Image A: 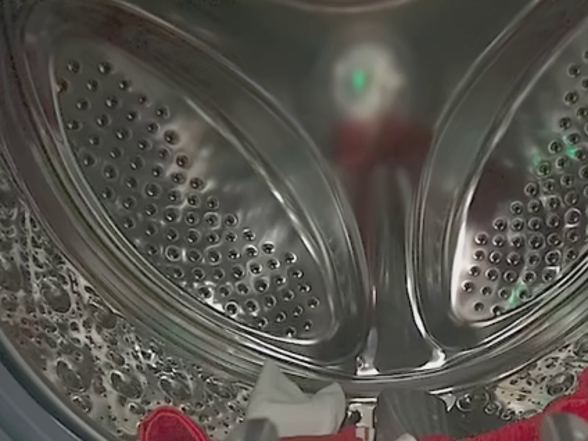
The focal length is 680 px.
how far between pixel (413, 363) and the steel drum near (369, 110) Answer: 8.4in
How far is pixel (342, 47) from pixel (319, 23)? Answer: 0.8in
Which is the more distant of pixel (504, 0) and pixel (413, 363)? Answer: pixel (413, 363)
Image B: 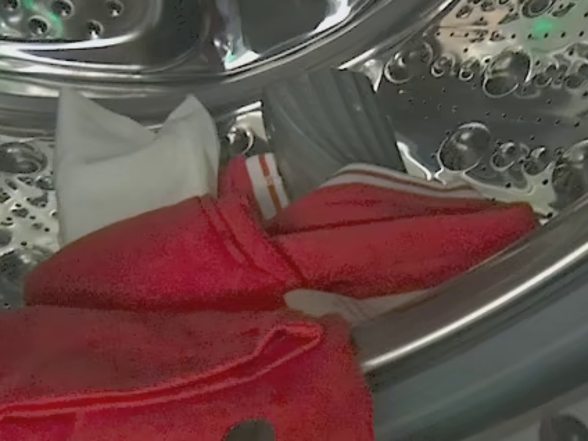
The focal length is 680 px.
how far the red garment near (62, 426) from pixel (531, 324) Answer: 4.2in
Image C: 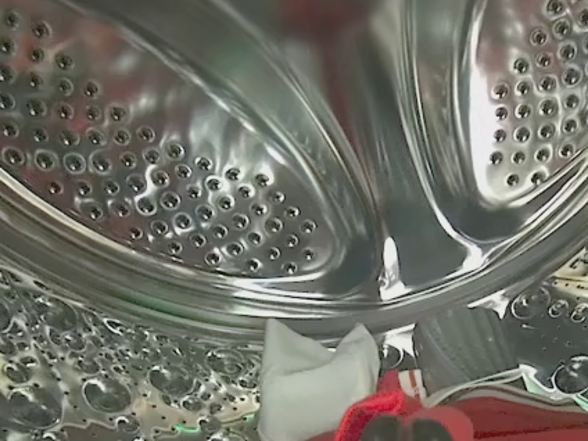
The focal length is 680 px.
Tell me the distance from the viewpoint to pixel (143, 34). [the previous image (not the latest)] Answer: 15.7in
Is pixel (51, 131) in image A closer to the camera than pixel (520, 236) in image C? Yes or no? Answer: no
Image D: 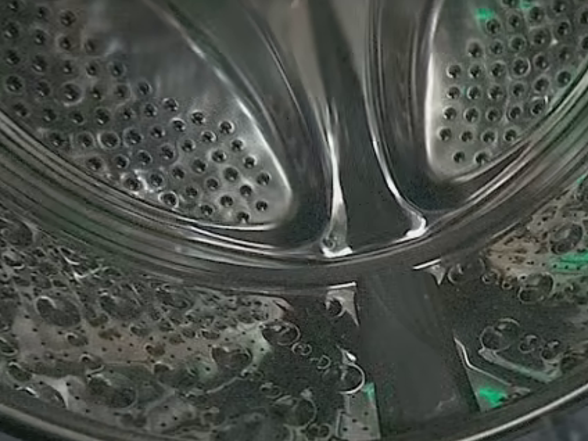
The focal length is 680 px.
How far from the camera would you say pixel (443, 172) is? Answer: 19.4in
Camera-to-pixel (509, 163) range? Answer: 19.3in
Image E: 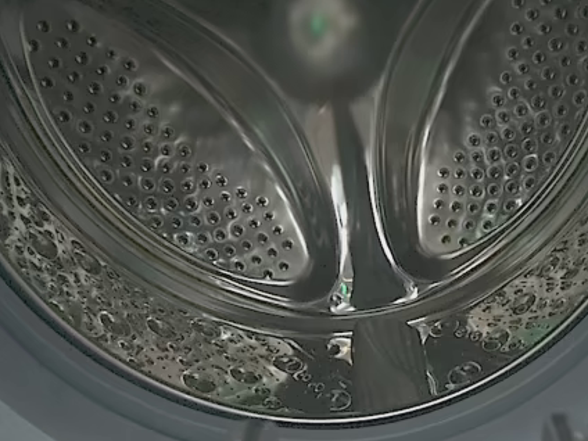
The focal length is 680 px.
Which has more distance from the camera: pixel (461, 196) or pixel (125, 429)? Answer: pixel (461, 196)
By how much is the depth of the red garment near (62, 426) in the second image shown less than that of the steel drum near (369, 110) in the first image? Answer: 13.7in
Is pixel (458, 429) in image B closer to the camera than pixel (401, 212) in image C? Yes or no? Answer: yes
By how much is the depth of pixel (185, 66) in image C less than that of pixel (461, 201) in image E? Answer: 6.4in
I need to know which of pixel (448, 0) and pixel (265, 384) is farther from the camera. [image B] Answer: pixel (448, 0)
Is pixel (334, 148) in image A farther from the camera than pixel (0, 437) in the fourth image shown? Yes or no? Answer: yes
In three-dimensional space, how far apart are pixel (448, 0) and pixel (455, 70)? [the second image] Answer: 1.8in
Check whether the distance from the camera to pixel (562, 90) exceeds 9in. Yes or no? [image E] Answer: yes
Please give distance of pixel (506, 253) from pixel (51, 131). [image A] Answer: 13.9in
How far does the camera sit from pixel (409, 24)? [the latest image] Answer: 20.1in
